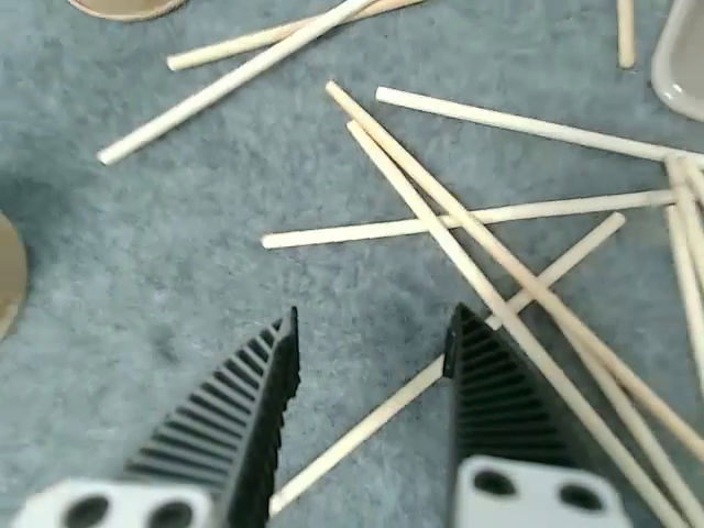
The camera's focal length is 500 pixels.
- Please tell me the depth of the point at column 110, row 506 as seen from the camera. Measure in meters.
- 0.070 meters
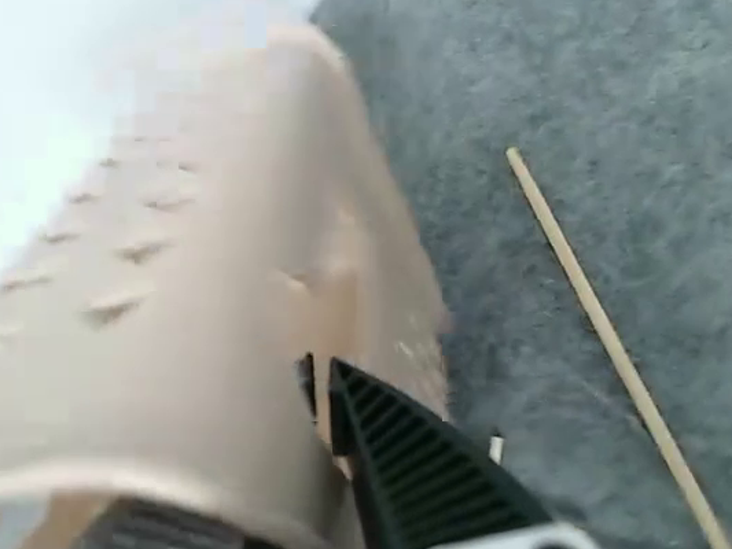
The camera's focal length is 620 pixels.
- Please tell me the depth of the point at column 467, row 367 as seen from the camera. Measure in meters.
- 0.261 meters
